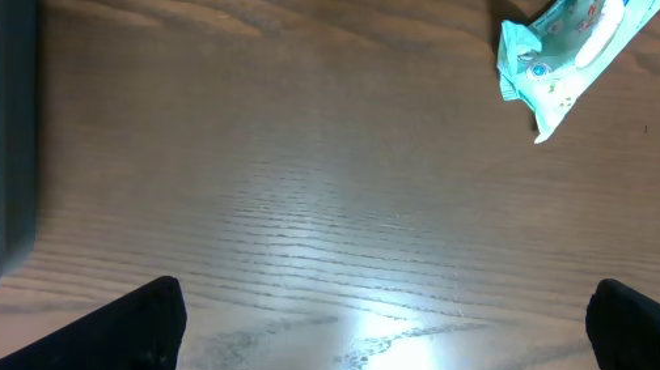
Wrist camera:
Input: Please report the left/right offset of the mint packet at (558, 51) from the gripper. [centimetres] Number only. Use signs: + is right.
Output: 9.8
Input: Tell me the distance between the camera and the mint packet. [centimetres] Number only.
Output: 23.7
